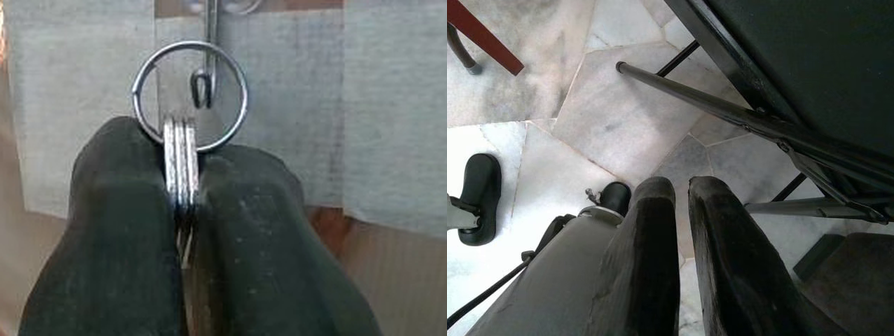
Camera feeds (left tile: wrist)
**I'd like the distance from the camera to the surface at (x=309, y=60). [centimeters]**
9.7 cm.

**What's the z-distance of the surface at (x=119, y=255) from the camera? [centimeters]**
6.7 cm.

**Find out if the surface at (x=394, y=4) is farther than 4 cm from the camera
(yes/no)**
Yes.

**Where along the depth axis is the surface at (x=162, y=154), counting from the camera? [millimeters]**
106 mm.

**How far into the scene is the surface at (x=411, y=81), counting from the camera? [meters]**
0.093 m.

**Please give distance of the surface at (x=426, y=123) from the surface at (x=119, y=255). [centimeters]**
5.2 cm.

